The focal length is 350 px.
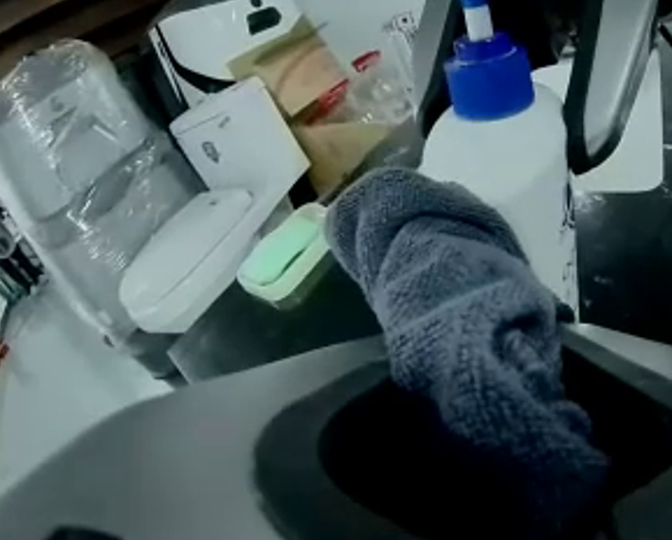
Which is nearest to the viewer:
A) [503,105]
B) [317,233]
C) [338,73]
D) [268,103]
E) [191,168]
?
[503,105]

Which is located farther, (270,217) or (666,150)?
(270,217)

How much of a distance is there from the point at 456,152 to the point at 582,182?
0.750ft

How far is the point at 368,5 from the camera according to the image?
1.113 metres

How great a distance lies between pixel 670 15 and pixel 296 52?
1201mm

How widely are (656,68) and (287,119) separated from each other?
1.018 m

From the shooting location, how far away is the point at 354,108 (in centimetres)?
118.2

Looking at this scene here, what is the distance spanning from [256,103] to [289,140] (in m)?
0.152

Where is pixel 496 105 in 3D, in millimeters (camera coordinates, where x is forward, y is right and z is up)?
(88, 45, 47)

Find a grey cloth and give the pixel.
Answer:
[463, 329]

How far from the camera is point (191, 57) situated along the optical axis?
117.9 centimetres

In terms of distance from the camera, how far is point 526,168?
0.087 meters

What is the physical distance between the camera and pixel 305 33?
3.599 feet

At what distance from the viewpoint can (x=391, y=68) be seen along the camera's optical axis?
3.939ft

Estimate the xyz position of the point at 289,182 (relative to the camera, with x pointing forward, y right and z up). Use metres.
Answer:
(1.111, -0.149, 0.257)

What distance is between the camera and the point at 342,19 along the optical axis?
48.52 inches

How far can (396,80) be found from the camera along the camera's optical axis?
1196mm

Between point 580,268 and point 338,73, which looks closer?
point 580,268
